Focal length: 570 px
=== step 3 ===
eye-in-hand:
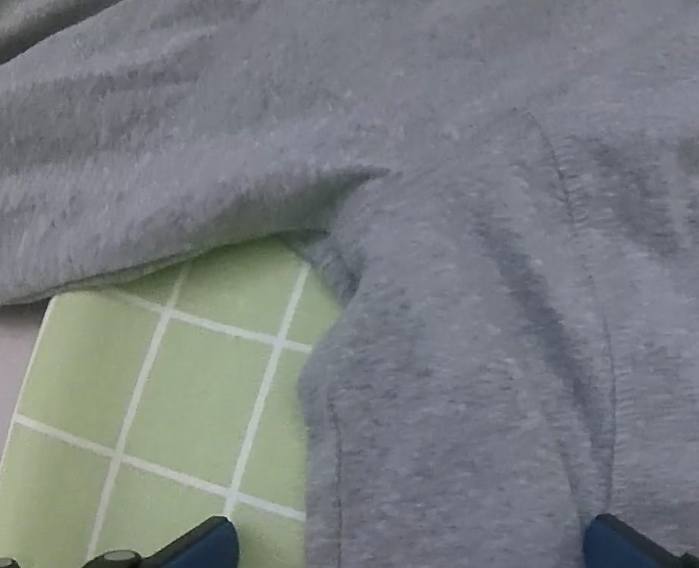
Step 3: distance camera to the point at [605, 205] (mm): 165
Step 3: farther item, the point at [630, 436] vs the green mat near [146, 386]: green mat near [146, 386]
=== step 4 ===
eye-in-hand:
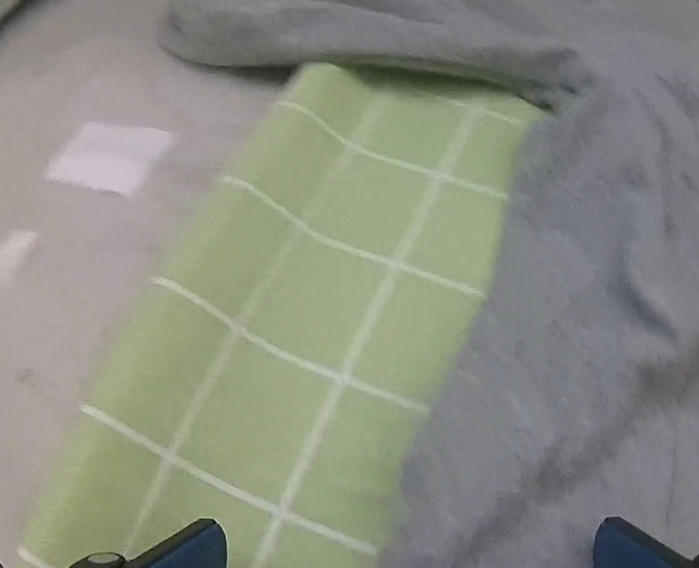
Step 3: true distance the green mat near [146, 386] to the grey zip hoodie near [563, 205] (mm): 140
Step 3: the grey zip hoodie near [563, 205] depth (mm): 165
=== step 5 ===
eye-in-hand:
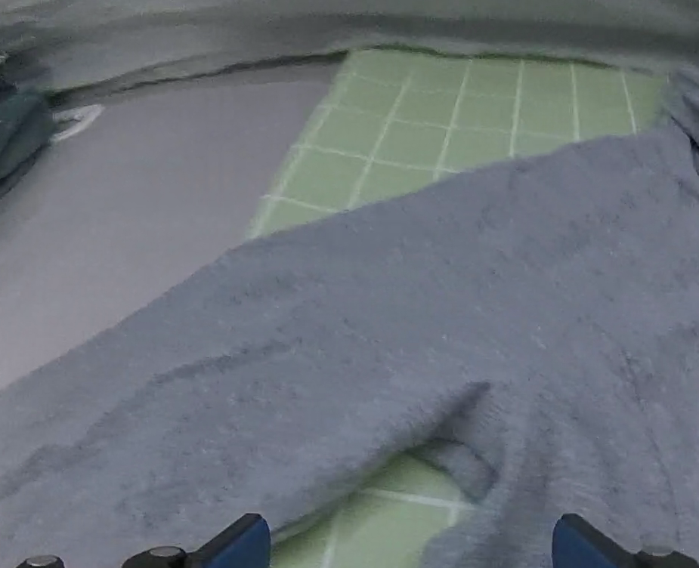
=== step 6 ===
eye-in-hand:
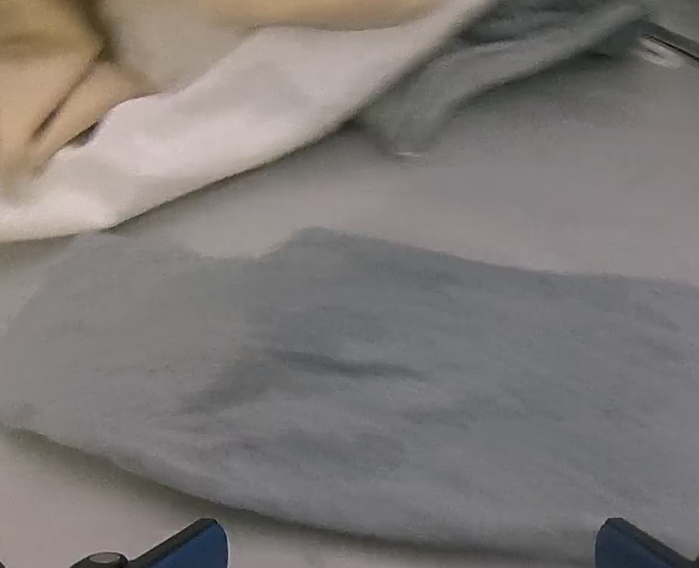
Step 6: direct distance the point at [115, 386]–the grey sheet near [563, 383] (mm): 159
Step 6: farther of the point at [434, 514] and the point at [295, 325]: point at [295, 325]
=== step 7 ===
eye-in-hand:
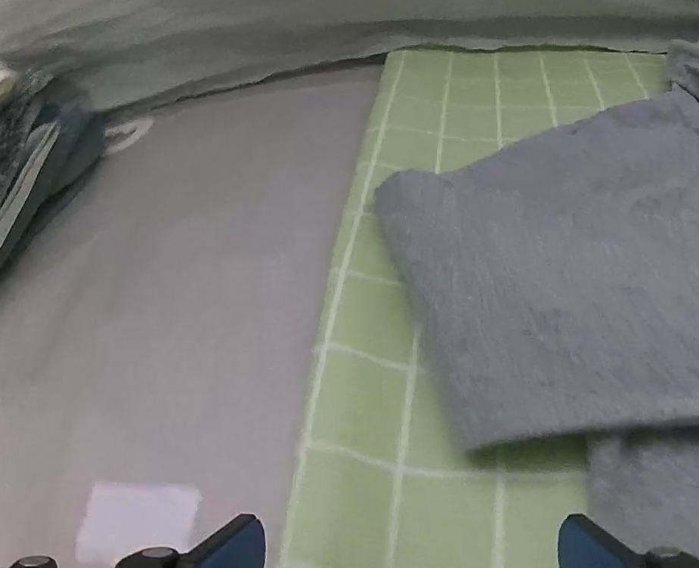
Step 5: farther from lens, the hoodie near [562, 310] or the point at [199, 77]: point at [199, 77]
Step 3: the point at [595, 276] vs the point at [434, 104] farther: point at [434, 104]
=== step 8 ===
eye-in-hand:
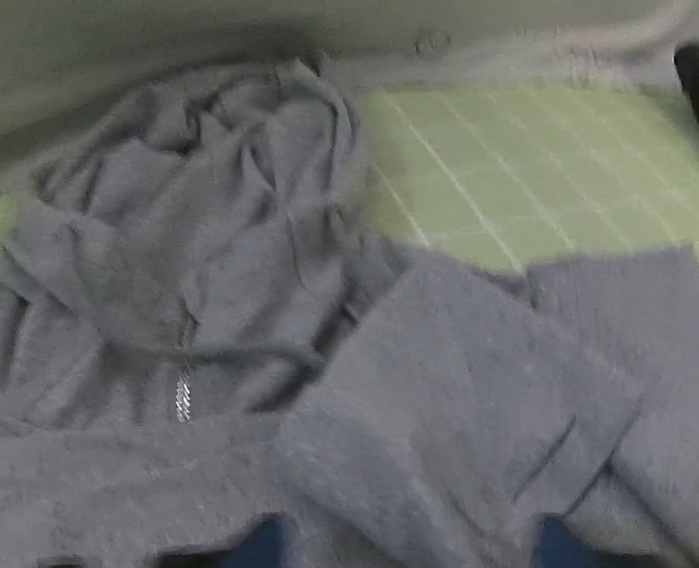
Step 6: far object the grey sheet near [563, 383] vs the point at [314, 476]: grey sheet near [563, 383]
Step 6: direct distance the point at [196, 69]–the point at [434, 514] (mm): 229
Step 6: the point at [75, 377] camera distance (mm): 185
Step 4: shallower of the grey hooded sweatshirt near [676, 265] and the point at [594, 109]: grey hooded sweatshirt near [676, 265]
